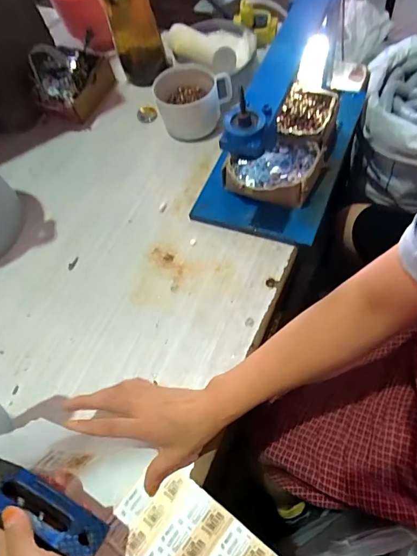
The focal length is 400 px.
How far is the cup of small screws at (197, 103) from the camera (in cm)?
70.3
